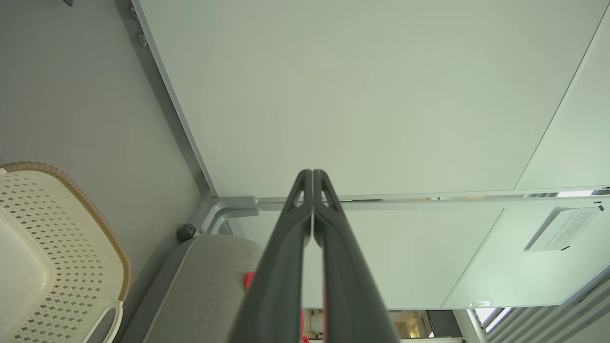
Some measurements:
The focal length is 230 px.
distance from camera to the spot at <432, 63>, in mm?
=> The spot at <432, 63> sits about 590 millimeters away.
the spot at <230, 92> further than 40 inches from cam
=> Nope
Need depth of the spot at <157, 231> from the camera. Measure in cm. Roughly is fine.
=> Estimated at 69 centimeters.
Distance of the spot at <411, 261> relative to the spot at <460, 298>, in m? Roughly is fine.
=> Somewhere around 0.52 meters.
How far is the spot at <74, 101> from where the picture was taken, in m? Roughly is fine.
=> Looks like 0.46 meters.
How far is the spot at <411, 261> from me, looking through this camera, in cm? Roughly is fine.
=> About 110 centimeters from the camera.
